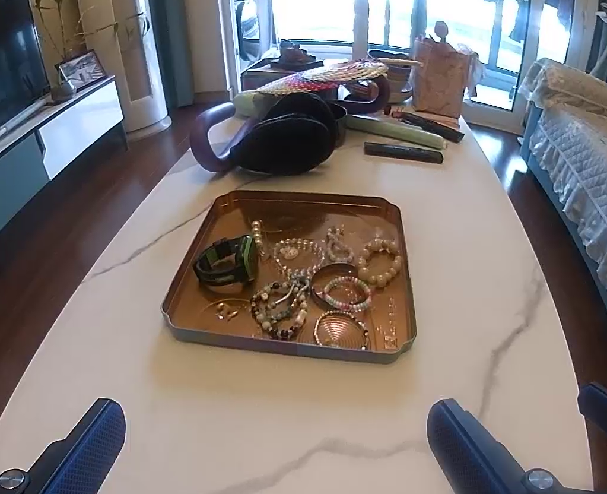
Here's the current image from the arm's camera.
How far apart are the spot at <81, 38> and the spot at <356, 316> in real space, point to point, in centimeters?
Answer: Close to 181.4cm.
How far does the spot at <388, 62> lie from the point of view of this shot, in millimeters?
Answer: Roughly 675mm.
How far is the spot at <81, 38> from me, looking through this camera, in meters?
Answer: It's about 1.304m away.
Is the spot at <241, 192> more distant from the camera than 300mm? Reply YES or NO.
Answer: YES
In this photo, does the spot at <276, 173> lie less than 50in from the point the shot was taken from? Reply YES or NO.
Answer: YES
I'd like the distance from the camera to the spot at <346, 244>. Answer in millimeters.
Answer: Close to 444mm.
